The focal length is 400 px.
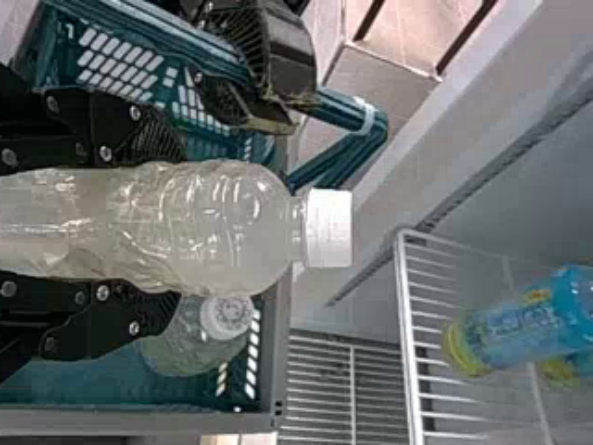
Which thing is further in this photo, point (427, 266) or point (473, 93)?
point (427, 266)

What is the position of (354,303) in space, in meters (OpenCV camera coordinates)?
(0.105, 0.144, 0.716)

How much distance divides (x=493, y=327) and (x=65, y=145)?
0.369 metres

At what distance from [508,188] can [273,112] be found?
346 mm

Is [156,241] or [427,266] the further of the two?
[427,266]

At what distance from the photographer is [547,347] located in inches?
12.68

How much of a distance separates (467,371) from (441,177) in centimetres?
20.2

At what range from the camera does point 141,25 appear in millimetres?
154

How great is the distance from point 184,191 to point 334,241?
0.057m

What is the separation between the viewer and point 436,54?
124.7cm

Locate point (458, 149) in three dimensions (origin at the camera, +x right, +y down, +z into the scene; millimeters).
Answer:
(156, -70, 380)

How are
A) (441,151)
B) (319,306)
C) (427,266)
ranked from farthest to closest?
(319,306)
(427,266)
(441,151)

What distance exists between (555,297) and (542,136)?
14.7 cm

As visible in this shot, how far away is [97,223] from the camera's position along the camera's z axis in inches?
5.59

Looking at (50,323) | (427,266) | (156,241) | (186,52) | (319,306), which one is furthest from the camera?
(319,306)

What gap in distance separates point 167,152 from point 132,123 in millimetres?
21

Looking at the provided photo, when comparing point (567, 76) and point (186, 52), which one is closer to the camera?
point (186, 52)

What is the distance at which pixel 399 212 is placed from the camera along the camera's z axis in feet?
1.557

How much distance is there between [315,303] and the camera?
2.379 ft

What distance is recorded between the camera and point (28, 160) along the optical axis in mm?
112

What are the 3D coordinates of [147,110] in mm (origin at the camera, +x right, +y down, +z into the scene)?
(-55, -42, 152)

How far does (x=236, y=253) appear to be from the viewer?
14.4 centimetres

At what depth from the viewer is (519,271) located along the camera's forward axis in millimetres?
558
